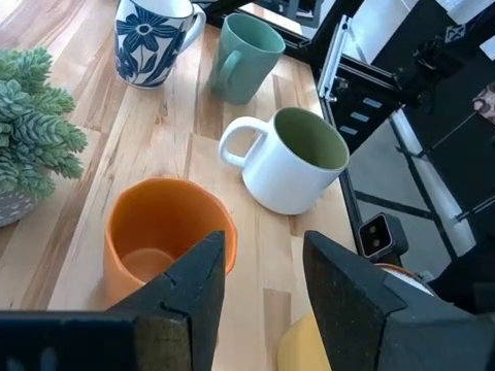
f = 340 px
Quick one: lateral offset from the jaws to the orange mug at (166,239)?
7.4cm to the left
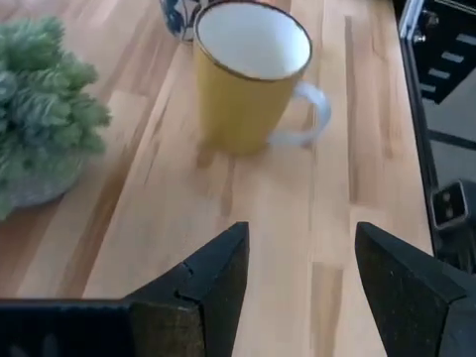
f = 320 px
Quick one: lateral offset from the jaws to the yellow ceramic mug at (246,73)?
3.4cm to the left
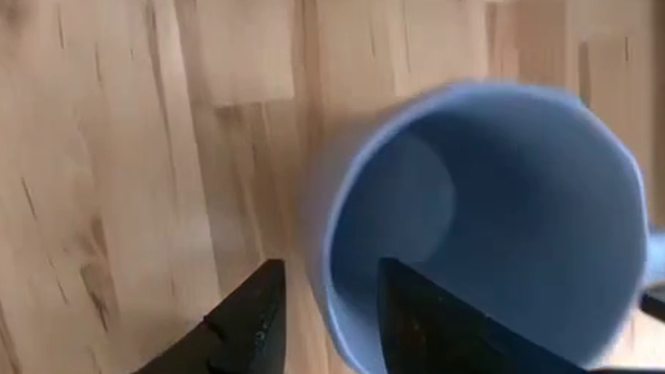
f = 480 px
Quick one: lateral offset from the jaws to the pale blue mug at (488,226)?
6.7cm to the right
